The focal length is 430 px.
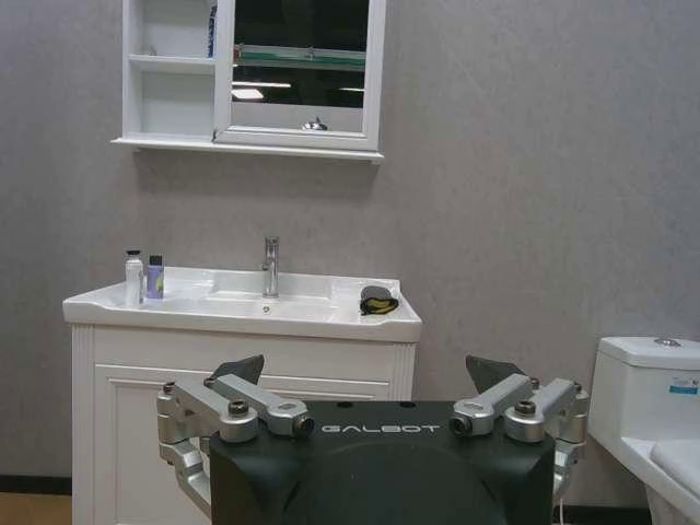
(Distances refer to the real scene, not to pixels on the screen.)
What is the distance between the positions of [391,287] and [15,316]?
1.248 m

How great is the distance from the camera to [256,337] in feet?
3.018

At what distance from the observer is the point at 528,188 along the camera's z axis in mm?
1346

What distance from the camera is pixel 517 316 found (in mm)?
1394

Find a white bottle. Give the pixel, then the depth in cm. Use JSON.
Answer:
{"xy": [133, 279], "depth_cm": 103.5}

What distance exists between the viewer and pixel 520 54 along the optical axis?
129.8cm

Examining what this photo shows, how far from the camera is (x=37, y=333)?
1412mm

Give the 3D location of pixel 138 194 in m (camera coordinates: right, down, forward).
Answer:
(-0.659, -0.230, 1.356)

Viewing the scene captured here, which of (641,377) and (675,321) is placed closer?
(641,377)

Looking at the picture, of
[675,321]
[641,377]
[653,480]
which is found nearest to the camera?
[653,480]

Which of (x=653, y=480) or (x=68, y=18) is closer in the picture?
(x=653, y=480)

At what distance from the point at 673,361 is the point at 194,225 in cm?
149.0

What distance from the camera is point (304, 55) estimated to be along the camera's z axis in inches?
48.20

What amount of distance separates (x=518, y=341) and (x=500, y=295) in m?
0.170

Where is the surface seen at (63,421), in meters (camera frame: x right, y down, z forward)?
(-0.952, 0.531, 1.433)

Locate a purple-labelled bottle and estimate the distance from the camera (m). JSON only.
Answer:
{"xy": [155, 279], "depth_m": 1.185}

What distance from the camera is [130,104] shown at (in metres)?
1.248

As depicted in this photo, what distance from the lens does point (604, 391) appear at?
4.387ft

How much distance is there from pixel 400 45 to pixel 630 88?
72.5 cm
